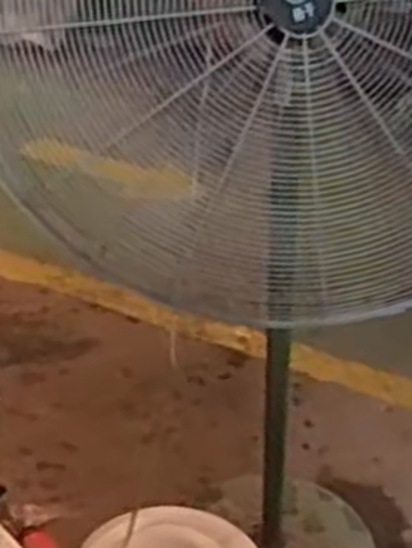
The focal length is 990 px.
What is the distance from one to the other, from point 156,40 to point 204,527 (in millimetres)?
794

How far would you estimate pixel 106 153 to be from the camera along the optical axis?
3.717ft

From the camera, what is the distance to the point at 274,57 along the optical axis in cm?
104.1

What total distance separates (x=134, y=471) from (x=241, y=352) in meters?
0.530

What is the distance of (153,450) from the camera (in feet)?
7.017

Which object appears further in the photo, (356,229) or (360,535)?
(360,535)

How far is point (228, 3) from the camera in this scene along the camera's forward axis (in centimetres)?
103.5

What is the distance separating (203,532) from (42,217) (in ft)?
2.005

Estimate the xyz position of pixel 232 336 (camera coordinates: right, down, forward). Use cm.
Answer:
(6.9, 16.1, 255.5)

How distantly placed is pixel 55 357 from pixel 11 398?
0.165 metres

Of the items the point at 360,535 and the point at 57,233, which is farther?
the point at 360,535

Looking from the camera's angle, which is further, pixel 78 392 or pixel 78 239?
pixel 78 392

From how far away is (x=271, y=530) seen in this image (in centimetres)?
182.4

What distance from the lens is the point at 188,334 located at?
248.0 centimetres

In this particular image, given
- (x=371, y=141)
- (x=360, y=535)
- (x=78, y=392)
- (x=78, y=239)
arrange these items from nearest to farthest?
(x=371, y=141) → (x=78, y=239) → (x=360, y=535) → (x=78, y=392)

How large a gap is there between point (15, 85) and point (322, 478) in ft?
4.197

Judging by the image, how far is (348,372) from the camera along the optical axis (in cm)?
247.9

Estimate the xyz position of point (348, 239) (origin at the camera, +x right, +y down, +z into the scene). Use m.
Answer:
(0.166, -0.040, 1.149)

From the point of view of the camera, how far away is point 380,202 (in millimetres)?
1120

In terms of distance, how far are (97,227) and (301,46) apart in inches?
12.46

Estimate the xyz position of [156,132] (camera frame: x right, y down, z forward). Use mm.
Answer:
(-52, -152, 1101)

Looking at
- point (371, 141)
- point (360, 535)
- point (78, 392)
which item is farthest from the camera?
point (78, 392)

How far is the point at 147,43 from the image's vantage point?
109.3 cm
